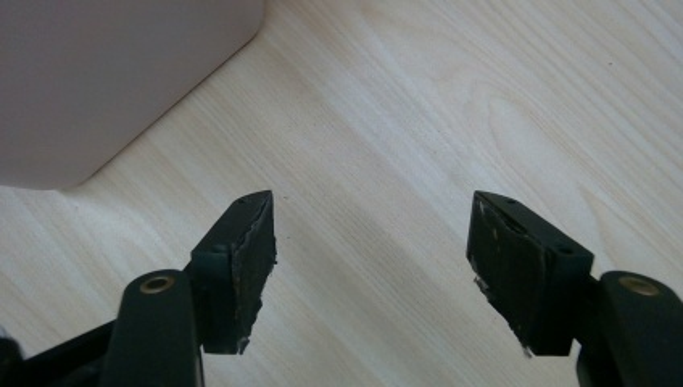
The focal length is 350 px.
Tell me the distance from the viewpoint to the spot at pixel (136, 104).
15.4 cm.

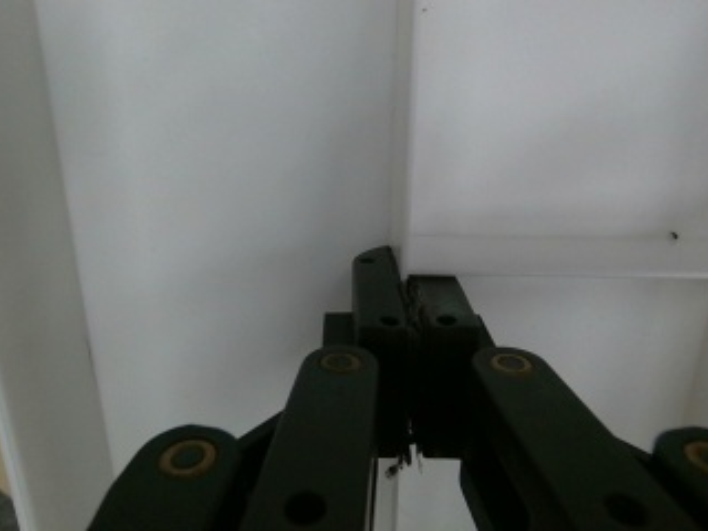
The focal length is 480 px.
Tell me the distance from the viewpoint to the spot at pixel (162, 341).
12.0 cm.

